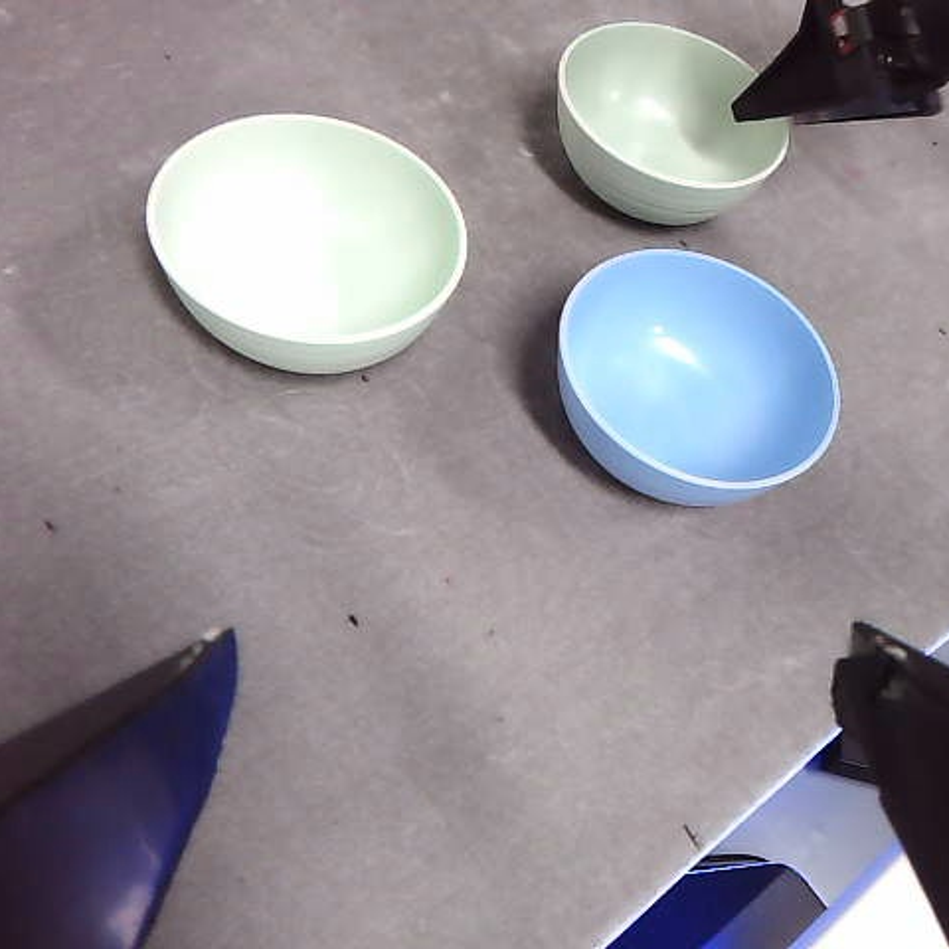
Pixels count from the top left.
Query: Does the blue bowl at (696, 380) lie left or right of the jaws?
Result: right
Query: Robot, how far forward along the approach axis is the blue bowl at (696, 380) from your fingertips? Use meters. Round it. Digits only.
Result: 0.34
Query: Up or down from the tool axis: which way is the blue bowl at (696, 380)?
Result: down
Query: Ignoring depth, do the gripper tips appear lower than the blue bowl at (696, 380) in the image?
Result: yes
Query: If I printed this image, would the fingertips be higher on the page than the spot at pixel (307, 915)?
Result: yes
